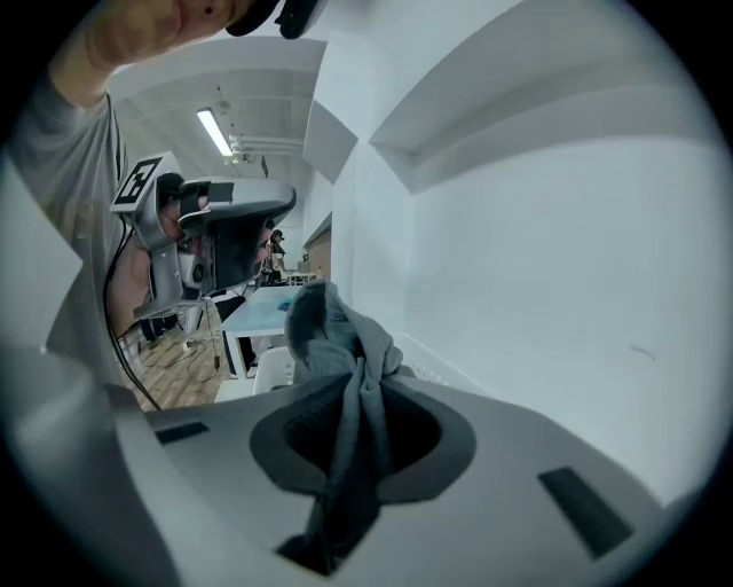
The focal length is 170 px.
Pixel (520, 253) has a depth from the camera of 24.1 cm.
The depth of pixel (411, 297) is 54.3 cm.
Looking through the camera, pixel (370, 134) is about 41.0 cm away.
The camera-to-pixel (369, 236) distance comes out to 47.9 cm.
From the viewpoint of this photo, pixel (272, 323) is 81.6 cm away.
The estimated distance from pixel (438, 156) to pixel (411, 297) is 41.9 cm.
